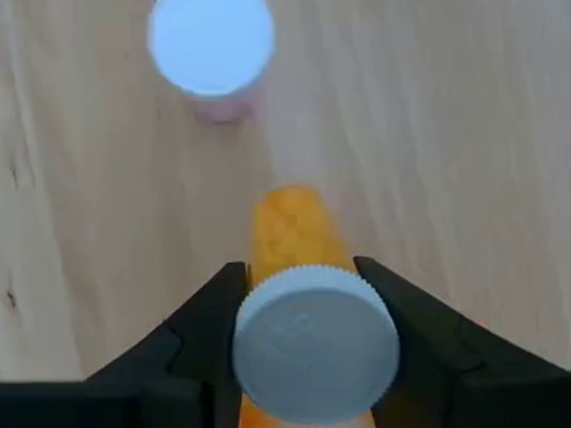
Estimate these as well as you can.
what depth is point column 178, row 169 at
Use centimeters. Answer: 15.8
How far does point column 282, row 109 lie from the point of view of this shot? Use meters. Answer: 0.159
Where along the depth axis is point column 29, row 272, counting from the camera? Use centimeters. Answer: 29.5
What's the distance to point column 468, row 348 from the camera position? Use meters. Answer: 0.068
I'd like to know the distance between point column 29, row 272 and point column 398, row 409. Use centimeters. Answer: 28.1
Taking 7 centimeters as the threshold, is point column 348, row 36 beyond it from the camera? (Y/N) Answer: Y.
